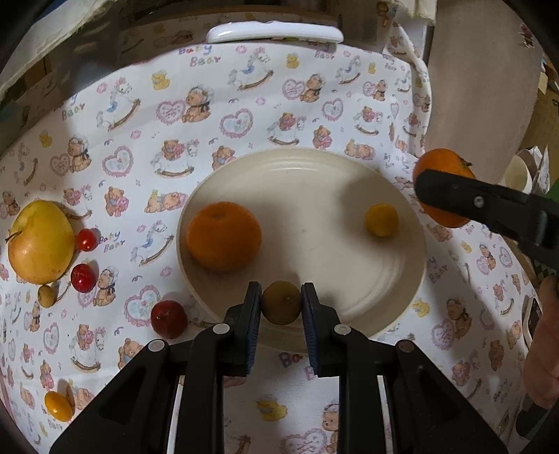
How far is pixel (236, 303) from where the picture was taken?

It's about 13.1 cm away.

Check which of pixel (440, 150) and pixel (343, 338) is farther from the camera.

Farther: pixel (440, 150)

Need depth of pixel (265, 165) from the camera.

It's 21.1 cm away.

